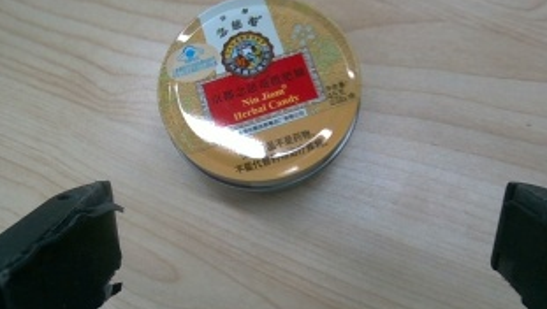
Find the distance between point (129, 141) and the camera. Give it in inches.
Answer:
In this image, the depth of point (129, 141) is roughly 6.1 in.
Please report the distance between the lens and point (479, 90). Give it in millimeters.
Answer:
Point (479, 90) has a depth from the camera of 150 mm.
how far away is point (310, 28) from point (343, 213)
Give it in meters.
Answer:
Straight-line distance, point (343, 213) to point (310, 28): 0.067 m.
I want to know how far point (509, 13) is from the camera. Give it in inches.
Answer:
The camera sees point (509, 13) at a depth of 6.2 in.
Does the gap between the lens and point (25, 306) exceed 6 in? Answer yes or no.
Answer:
no
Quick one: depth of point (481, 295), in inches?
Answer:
The estimated depth of point (481, 295) from the camera is 5.1 in.
